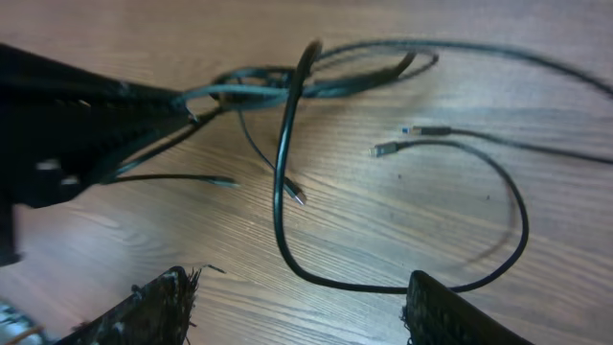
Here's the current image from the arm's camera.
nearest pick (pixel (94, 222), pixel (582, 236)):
pixel (582, 236)
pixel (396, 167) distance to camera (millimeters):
342
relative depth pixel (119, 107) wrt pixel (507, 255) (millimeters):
-163
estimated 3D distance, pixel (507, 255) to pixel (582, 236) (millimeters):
63
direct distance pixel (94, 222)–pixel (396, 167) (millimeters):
517
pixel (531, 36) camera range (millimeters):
291
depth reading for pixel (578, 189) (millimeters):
281
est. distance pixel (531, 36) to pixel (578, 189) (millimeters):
148
